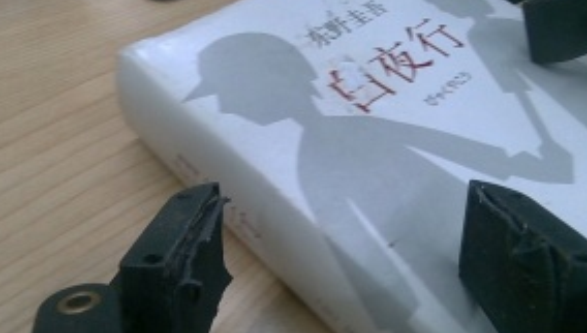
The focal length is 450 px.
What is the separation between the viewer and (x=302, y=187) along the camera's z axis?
11.8 centimetres

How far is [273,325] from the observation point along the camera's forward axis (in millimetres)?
135

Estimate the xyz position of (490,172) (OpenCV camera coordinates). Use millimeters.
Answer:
(55, 2, 124)

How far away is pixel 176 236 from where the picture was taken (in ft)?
0.242

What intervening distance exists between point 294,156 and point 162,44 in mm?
60

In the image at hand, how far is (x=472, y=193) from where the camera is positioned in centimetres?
8.9

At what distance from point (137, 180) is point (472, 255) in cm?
11.7

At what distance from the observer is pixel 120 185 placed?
15.8 centimetres

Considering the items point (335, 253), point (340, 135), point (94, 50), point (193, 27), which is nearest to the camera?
point (335, 253)

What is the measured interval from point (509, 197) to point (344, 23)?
4.10 inches

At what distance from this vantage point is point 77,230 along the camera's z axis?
144 millimetres

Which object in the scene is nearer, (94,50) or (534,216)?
(534,216)

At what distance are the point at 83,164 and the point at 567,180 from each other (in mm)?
159

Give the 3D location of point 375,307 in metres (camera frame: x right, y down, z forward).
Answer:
(0.020, 0.034, 0.108)

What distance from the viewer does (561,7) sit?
15.3 cm

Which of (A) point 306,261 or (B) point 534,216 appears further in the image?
(A) point 306,261

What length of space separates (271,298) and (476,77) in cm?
10.3

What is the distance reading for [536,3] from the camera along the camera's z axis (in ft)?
0.510

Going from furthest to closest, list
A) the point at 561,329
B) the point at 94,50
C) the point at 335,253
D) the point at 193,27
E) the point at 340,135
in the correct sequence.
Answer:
1. the point at 94,50
2. the point at 193,27
3. the point at 340,135
4. the point at 335,253
5. the point at 561,329

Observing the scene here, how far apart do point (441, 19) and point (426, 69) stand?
34 mm

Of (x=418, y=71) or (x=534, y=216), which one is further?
(x=418, y=71)

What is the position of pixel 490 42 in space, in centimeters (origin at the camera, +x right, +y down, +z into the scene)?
(7.5, -4.7, 17.3)

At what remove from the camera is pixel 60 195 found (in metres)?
0.152
